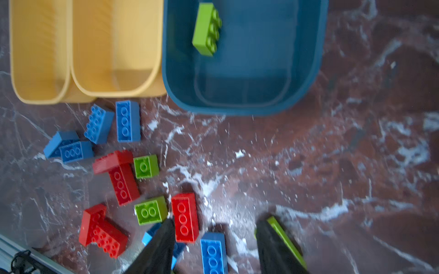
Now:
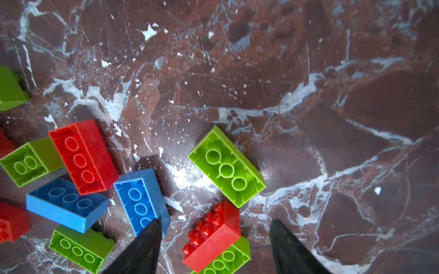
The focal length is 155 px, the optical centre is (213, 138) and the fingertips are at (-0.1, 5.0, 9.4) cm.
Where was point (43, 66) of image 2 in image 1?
[173, 156]
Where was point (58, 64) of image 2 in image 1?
[181, 157]
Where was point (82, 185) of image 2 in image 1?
[178, 235]
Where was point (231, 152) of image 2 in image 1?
[281, 237]
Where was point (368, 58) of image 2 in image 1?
[386, 199]
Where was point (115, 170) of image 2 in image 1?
[197, 228]
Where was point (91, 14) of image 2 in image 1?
[208, 138]
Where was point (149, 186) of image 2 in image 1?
[222, 247]
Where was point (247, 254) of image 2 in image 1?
out of view
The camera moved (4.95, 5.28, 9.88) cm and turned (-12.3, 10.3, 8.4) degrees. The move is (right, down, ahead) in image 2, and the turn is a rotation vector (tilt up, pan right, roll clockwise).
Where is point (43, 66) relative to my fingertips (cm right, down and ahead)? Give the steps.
Match in image 1: (173, 156)
Lens distortion: small
Without the rotation = (173, 156) rotated by (12.3, -10.3, -8.4) degrees = (143, 131)
Parallax in x = 143 - 43 = 100 px
Pixels from centre = 143 - 213 = -70 px
Depth = (focal length * move right - pixels from centre * move ahead) / parallax = (155 * 4.95 - (-70) * 9.88) / 100 = (767.25 - (-691.6)) / 100 = 1458.85 / 100 = 14.6 cm
Right of the camera ≈ -16.1 cm
Down from the camera ≈ -6.4 cm
From the fingertips = (right, down, depth) - fingertips = (-16.1, -6.4, 14.6) - (-0.1, 5.0, 9.4) = (-16.0, -11.4, 5.2) cm
Between the fingers? no
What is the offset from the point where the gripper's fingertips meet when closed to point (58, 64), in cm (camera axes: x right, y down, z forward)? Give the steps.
Match in image 1: (181, 157)
Lens distortion: small
Without the rotation = (181, 157) rotated by (12.3, -10.3, -8.4) degrees = (152, 131)
Parallax in x = 152 - 58 = 94 px
Pixels from centre = 152 - 213 = -61 px
Depth = (focal length * move right - pixels from centre * move ahead) / parallax = (155 * 4.95 - (-61) * 9.88) / 94 = (767.25 - (-602.68)) / 94 = 1369.93 / 94 = 14.6 cm
Right of the camera ≈ -14.7 cm
Down from the camera ≈ -6.5 cm
From the fingertips = (right, down, depth) - fingertips = (-14.7, -6.5, 14.6) - (-0.1, 5.0, 9.4) = (-14.6, -11.5, 5.2) cm
Between the fingers? no
